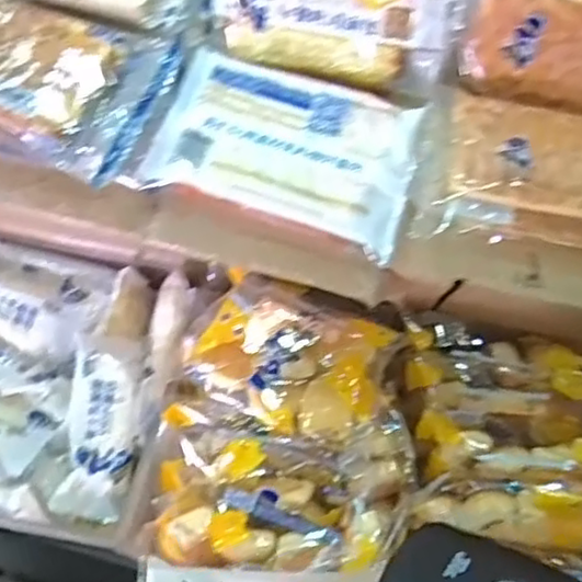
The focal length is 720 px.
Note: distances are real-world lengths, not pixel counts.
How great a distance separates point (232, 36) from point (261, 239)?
13.4cm

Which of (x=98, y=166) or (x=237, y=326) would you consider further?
(x=237, y=326)

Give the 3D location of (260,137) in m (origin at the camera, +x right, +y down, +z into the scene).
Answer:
(-0.018, -0.087, 0.406)

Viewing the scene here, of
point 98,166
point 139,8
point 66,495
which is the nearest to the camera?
point 98,166

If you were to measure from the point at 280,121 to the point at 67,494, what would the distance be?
276 millimetres

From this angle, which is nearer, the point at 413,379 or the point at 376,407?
the point at 376,407

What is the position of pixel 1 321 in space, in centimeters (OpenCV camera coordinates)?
(-21.1, 2.2, 51.6)

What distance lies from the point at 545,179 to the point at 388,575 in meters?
0.224

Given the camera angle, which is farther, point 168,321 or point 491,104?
point 168,321

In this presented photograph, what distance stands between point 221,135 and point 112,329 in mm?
173

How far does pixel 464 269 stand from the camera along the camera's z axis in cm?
40.0

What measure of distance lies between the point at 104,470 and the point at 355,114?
277 millimetres

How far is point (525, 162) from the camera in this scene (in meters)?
0.389

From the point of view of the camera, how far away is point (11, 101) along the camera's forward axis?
394mm

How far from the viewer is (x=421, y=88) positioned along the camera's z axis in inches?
17.55

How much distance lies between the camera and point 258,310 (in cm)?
44.8

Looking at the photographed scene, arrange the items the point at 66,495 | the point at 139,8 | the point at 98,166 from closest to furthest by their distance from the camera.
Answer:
the point at 98,166
the point at 139,8
the point at 66,495

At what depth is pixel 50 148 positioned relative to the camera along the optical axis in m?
0.389

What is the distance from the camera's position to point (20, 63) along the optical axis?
40.5 cm

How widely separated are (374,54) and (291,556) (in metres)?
0.305

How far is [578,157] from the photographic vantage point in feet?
1.322

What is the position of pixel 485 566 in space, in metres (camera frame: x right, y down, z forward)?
(0.074, 0.105, 0.278)

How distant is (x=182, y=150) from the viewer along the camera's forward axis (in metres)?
0.402
